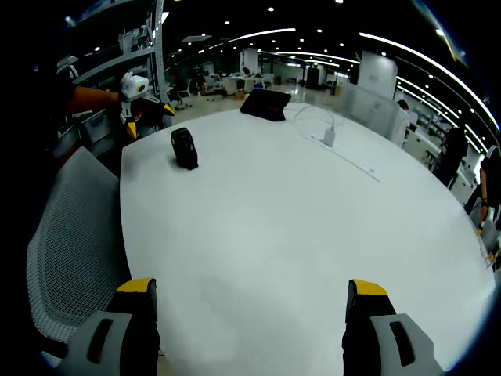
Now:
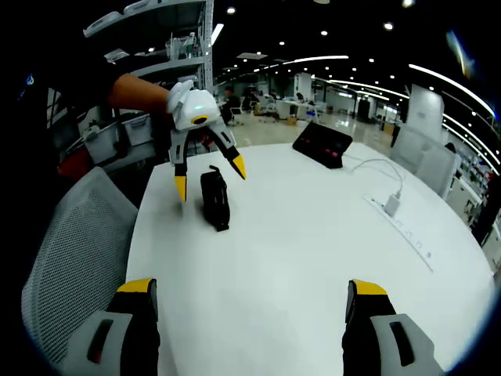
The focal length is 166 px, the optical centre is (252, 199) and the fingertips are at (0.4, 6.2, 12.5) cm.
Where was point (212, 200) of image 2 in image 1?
[183, 146]
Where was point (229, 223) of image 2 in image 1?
[198, 162]
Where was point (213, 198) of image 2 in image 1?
[184, 144]
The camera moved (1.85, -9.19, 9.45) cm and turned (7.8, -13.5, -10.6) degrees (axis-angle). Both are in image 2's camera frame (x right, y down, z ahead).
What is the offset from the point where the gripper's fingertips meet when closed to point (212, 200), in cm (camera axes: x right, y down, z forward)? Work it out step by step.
Same point in image 1: (183, 146)
Lens distortion: too large to triangulate
Estimated depth ≈ 29.7 cm
Right of the camera ≈ -7.3 cm
Down from the camera ≈ 0.1 cm
From the fingertips = (right, down, depth) - fingertips = (-7.3, 0.1, 29.7) - (0.4, 6.2, 12.5) = (-7.7, -6.1, 17.2) cm
Between the fingers? no
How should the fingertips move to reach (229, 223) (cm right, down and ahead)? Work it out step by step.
Same point in image 1: (198, 162)
Lens distortion: too large to triangulate
Estimated depth ≈ 31.7 cm
Right of the camera = (x - centre x) * depth / focal length = (229 - 252) * 31.7 / 166 = -4.4 cm
Down from the camera = (y - centre y) * depth / focal length = (223 - 199) * 31.7 / 166 = 4.6 cm
From the fingertips = (right, down, depth) - fingertips = (-4.4, 4.6, 31.7) - (0.4, 6.2, 12.5) = (-4.8, -1.6, 19.2) cm
Between the fingers? no
